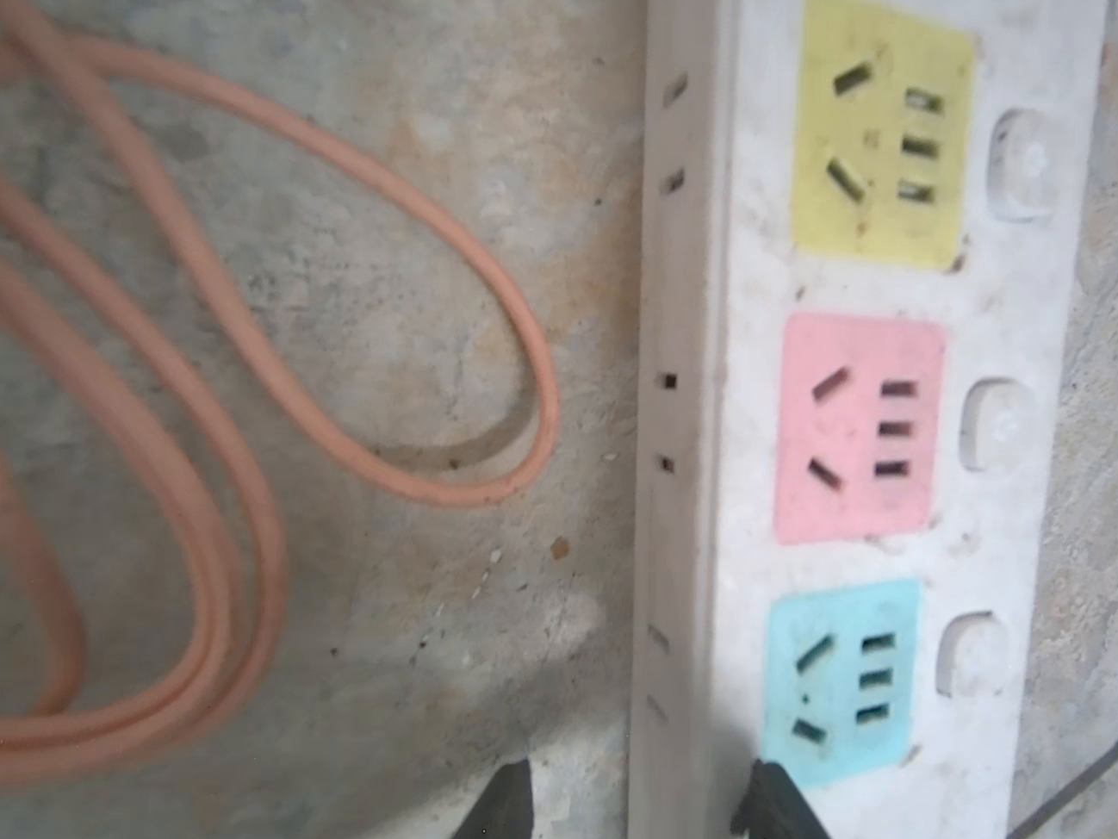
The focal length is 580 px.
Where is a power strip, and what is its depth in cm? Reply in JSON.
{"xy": [876, 52], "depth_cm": 8.6}
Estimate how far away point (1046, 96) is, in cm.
10.0
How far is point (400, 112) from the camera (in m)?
0.091
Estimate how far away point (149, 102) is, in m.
0.080
